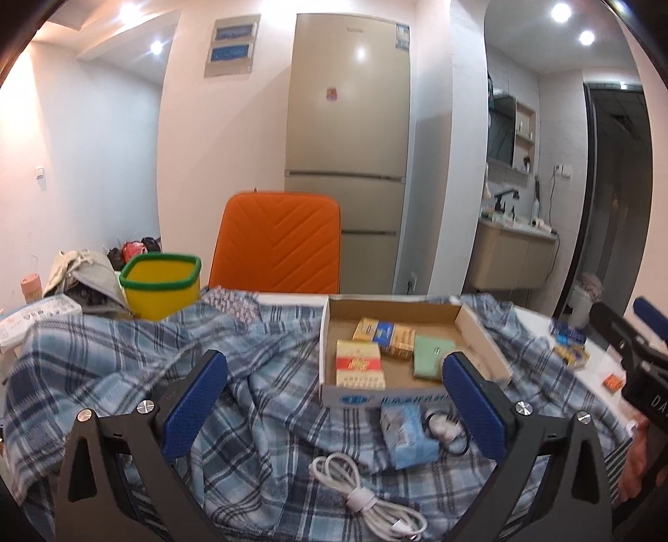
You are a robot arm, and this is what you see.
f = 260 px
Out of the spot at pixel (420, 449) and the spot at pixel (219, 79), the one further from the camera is the spot at pixel (219, 79).
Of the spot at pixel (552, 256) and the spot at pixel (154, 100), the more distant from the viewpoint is the spot at pixel (154, 100).
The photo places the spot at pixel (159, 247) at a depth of 2.4 metres.
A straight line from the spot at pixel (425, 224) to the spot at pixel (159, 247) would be 2.7 metres long.
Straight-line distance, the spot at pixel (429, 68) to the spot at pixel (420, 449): 1.7 metres.
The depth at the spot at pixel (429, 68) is 1.1 metres.
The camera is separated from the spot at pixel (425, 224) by 1.4 metres.
